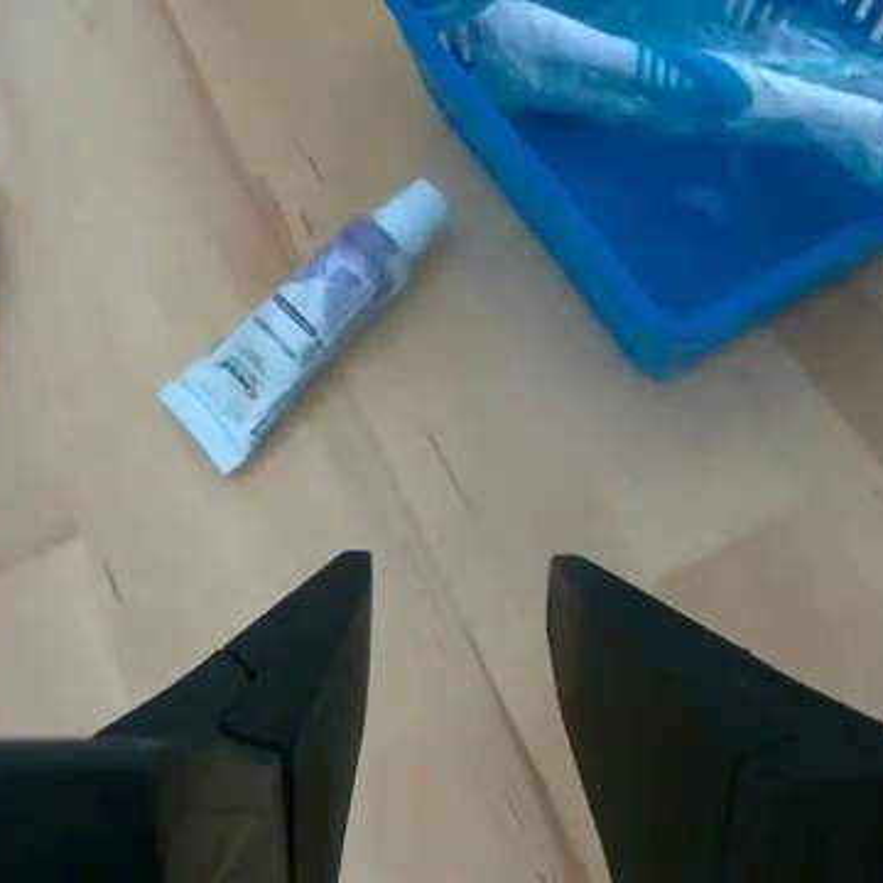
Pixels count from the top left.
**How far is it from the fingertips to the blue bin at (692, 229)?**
16.4 centimetres

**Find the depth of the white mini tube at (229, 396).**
23.2 centimetres

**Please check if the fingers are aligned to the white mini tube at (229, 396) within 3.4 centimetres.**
no

